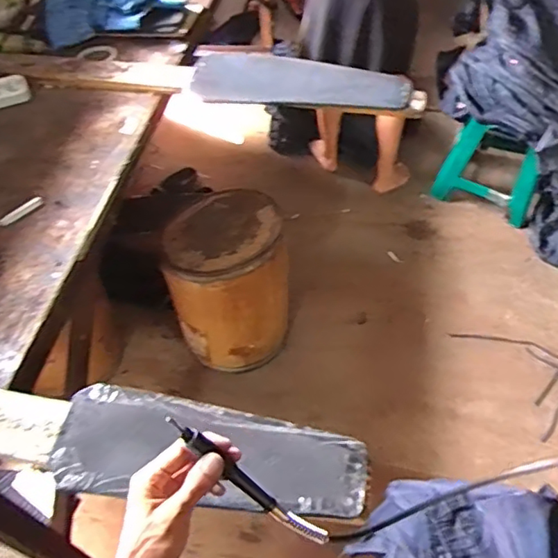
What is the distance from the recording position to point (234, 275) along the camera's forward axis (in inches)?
61.86

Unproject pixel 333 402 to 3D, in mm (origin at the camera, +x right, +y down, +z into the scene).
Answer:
(180, 408, 1828)

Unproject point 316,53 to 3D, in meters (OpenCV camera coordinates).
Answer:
(0.144, -0.861, 2.114)

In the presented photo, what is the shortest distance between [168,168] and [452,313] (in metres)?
1.455

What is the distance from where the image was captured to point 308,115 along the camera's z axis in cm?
280.0

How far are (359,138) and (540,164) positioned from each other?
2.404 ft

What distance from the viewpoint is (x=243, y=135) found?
2.806 m

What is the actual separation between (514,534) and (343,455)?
0.551 meters

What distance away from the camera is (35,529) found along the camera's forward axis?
3.908 feet

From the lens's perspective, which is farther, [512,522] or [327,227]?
[327,227]

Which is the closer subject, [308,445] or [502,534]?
[308,445]

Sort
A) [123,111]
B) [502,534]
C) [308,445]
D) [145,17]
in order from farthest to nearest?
[145,17], [123,111], [502,534], [308,445]

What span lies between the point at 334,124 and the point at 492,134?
2.118 ft

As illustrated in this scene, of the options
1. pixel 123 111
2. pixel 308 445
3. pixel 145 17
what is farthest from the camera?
pixel 145 17

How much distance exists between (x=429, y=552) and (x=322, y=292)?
4.050 feet

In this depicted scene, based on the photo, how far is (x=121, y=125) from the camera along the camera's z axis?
4.512 feet

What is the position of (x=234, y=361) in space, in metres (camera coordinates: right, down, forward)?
(-0.155, 0.286, 1.916)

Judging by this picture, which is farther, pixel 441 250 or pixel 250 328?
pixel 441 250

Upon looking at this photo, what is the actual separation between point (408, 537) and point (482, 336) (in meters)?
1.140

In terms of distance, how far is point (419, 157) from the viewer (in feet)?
8.170

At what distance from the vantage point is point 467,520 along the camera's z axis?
1.139 m

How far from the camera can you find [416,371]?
2.008m

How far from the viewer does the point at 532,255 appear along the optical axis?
2.283 meters
